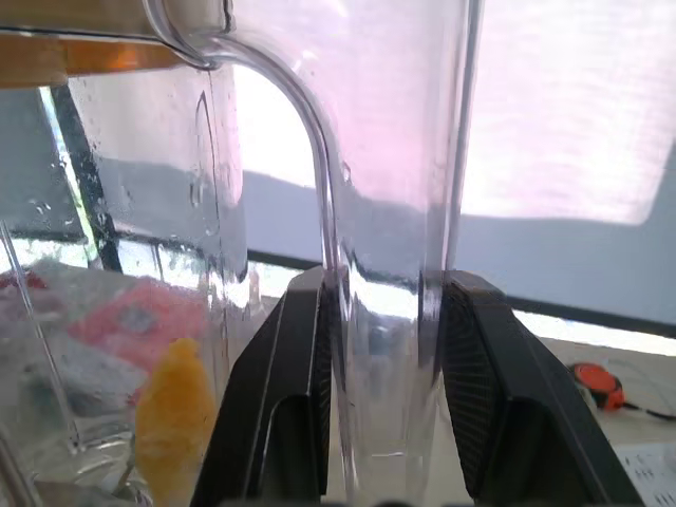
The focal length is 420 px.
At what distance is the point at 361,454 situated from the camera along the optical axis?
3.70 inches

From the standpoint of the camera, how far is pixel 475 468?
68 millimetres

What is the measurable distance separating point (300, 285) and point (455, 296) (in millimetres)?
29

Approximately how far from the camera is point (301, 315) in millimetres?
71

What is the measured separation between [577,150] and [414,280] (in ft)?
2.146

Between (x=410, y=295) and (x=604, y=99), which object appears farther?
(x=604, y=99)

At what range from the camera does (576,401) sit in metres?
0.060

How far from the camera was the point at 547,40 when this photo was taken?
522mm

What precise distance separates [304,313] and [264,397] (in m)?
0.017

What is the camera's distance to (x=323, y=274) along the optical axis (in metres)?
0.075

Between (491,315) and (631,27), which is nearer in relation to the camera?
(491,315)

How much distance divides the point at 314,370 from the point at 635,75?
2.171 feet

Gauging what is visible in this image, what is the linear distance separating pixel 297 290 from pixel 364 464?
49mm

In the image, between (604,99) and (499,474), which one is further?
(604,99)

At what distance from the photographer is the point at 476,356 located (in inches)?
2.68

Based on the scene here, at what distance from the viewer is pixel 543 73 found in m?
0.550

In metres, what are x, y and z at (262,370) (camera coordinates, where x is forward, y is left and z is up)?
(0.062, 0.010, -0.018)

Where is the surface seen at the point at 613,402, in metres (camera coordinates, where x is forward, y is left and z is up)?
(0.437, -0.295, -0.162)

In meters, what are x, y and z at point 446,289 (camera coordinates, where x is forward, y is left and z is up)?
(0.080, -0.022, -0.008)

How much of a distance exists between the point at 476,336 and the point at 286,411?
0.033 meters

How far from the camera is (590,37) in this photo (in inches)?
20.36
